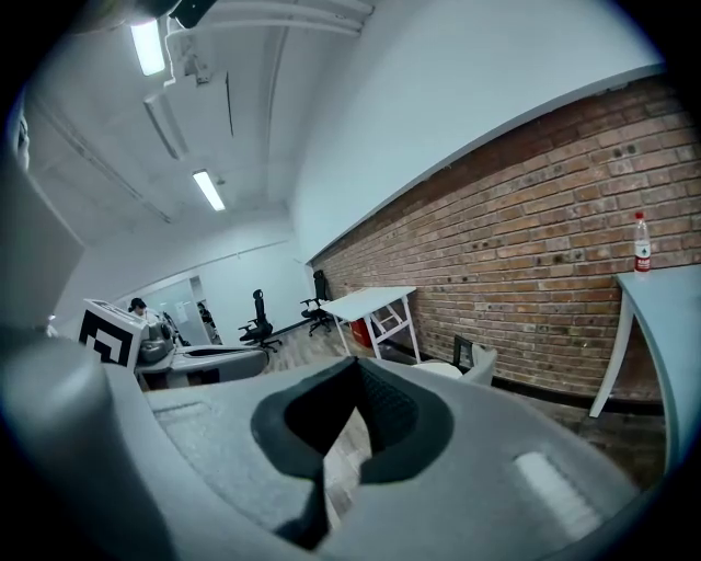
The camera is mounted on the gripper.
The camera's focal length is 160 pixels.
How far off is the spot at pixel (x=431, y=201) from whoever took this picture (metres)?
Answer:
0.92 m
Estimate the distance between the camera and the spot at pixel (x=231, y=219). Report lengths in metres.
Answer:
3.29 m
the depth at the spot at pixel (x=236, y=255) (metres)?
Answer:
3.32 m
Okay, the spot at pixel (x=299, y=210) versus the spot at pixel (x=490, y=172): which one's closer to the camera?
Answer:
The spot at pixel (x=490, y=172)
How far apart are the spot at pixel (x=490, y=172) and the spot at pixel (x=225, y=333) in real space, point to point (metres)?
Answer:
4.74 m
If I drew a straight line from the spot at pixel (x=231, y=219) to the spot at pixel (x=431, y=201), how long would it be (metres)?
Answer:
4.19 m
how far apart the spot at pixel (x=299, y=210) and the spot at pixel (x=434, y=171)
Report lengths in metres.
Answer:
2.67 m
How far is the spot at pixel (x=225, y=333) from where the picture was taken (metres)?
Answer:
3.12 m
